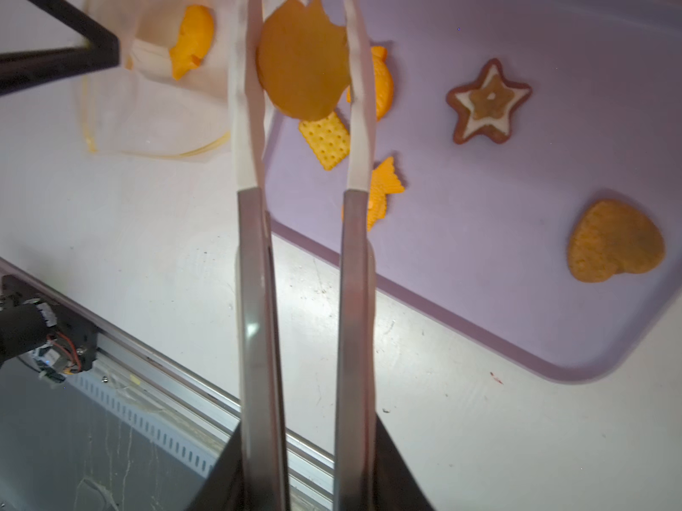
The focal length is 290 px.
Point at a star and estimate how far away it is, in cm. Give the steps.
Position in the image: (489, 103)
Edge pixels: (459, 86), (510, 130)
Size in the image = √((510 − 459)² + (130 − 86)²) = 67 px
Physical size ≈ 4.7 cm
Depth = focal length × physical size / size in the image = 290 × 4.7 / 67 = 20.3 cm
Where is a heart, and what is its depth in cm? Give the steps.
Position in the image: (614, 241)
Edge pixels: (604, 198), (620, 273)
Size in the image = √((620 − 604)² + (273 − 198)²) = 77 px
Physical size ≈ 4.9 cm
Depth = focal length × physical size / size in the image = 290 × 4.9 / 77 = 18.5 cm
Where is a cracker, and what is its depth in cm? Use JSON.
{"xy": [325, 139], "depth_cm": 24.7}
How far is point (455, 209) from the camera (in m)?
0.23
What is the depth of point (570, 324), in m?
0.22
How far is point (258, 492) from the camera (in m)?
0.06
